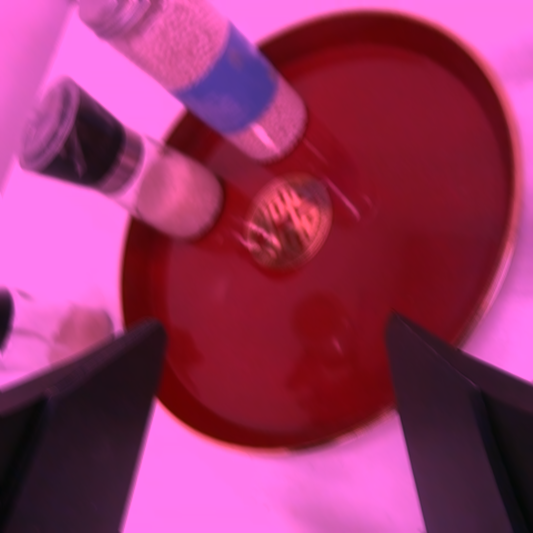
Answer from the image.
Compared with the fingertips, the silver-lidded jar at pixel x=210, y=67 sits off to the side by 0.039 m left.
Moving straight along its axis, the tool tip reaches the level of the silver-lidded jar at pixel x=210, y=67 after 0.171 m.
